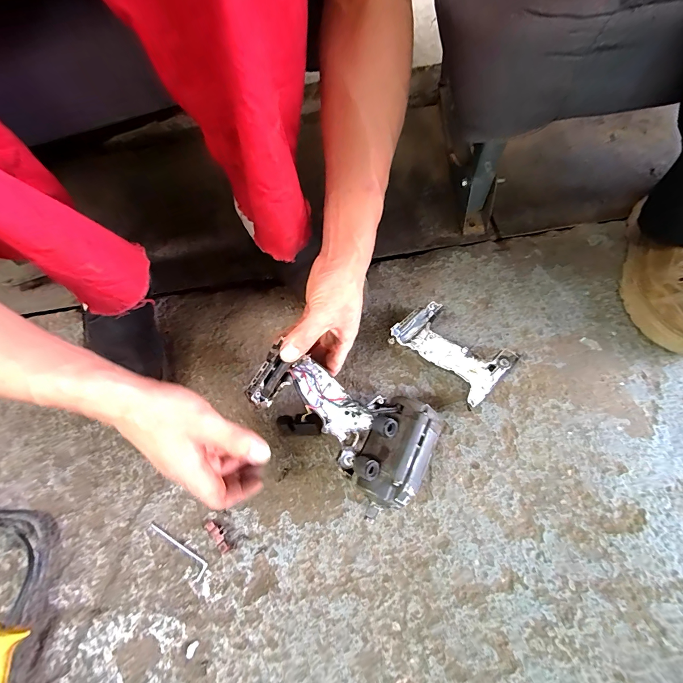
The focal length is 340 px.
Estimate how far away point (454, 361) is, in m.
0.446
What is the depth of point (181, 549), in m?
0.389
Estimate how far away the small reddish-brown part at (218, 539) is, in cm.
39.4
